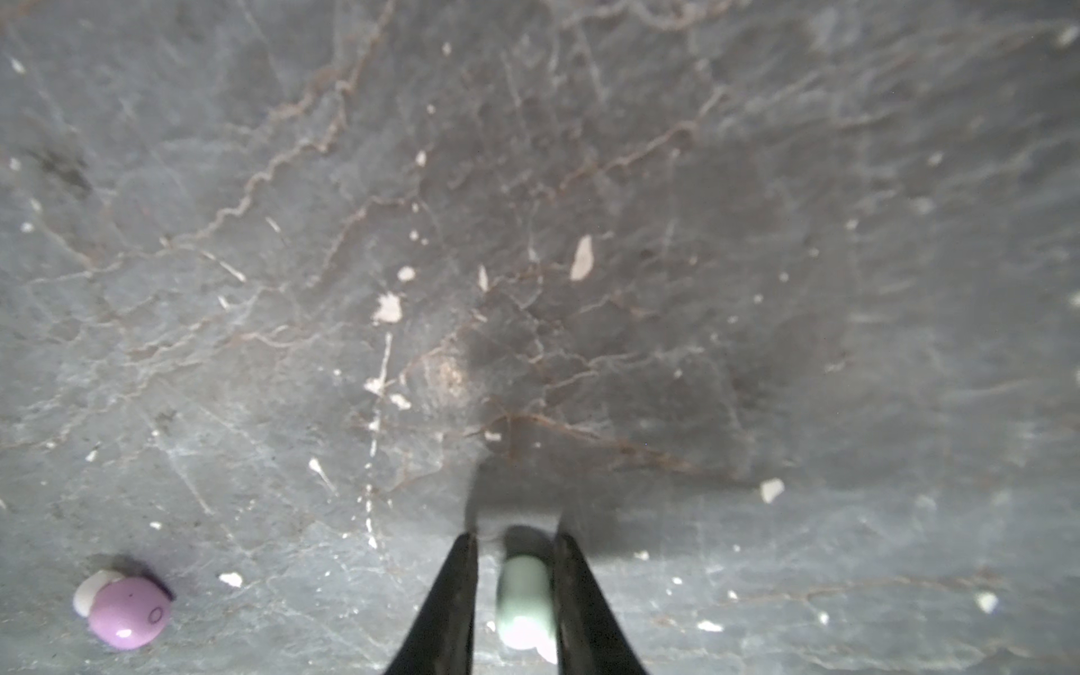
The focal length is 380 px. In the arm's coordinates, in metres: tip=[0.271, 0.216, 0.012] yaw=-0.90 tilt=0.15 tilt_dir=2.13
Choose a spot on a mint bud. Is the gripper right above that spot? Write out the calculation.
Mint bud: at (523, 597)
Going straight down, the gripper lands at: (512, 554)
Error right in the picture: about 0.003 m
Error up in the picture: about -0.004 m
Picture right, in the arm's axes = (cos(yaw), sin(yaw)) = (cos(-0.90), sin(-0.90)) = (0.622, -0.783)
Picture up, in the arm's axes = (-sin(yaw), cos(yaw)) = (0.783, 0.622)
Move = error right * picture right + error up * picture up = 0.003 * (0.622, -0.783) + (-0.004) * (0.783, 0.622) = (-0.001, -0.005) m
New position = tip + move = (0.271, 0.216) + (-0.001, -0.005) = (0.270, 0.211) m
Distance to move = sqrt((-0.001)^2 + (-0.005)^2) = 0.005 m
Lined up (within 0.02 m)? 0.005 < 0.02, so yes
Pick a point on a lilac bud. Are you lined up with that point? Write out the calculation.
Lilac bud: at (129, 613)
Going straight down, the gripper lands at: (512, 554)
Error right in the picture: about -0.119 m
Error up in the picture: about -0.038 m
Picture right, in the arm's axes = (cos(yaw), sin(yaw)) = (cos(-0.90), sin(-0.90)) = (0.622, -0.783)
Picture up, in the arm's axes = (-sin(yaw), cos(yaw)) = (0.783, 0.622)
Move = error right * picture right + error up * picture up = -0.119 * (0.622, -0.783) + (-0.038) * (0.783, 0.622) = (-0.104, 0.070) m
New position = tip + move = (0.271, 0.216) + (-0.104, 0.070) = (0.167, 0.286) m
Distance to move = sqrt((-0.104)^2 + 0.070^2) = 0.125 m
Lined up (within 0.02 m)? 0.125 >= 0.02, so no
